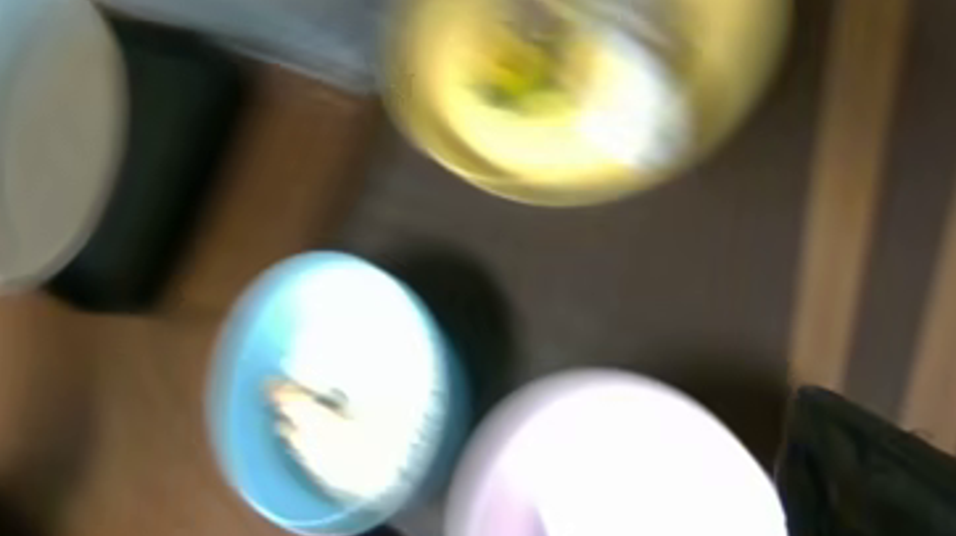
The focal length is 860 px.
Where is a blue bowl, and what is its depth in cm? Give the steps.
Pixel: (326, 291)
Edges: (254, 285), (402, 507)
Apparent size = √((402 - 254)² + (507 - 285)²) = 267 px
Real size ≈ 12.6 cm
Depth = focal length · real size / apparent size = 860 · 12.6 / 267 = 40.6 cm
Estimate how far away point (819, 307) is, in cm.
32.2
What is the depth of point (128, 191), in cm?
53.0
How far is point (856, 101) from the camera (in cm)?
34.0
